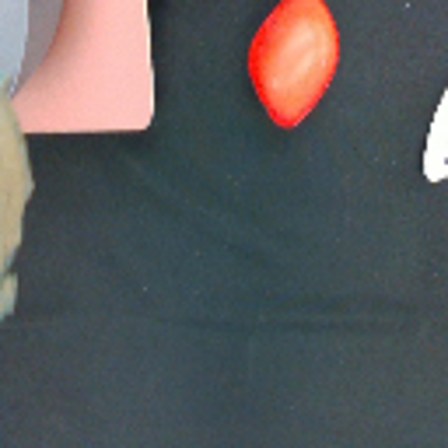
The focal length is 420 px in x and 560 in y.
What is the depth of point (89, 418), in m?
0.413
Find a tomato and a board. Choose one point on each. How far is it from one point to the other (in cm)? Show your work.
Tomato: pixel (292, 61), depth: about 27.9 cm
Board: pixel (89, 71), depth: about 27.2 cm
Gap across the image: about 13.0 cm
Depth gap = 27.9 - 27.2 = 0.7 cm
Total distance = sqrt(gap across the image^2 + depth gap^2) = sqrt(13.0^2 + 0.7^2) = 13.0 cm
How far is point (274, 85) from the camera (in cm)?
28.1
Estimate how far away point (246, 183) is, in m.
0.347
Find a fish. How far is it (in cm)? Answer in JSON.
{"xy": [435, 148], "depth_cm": 33.7}
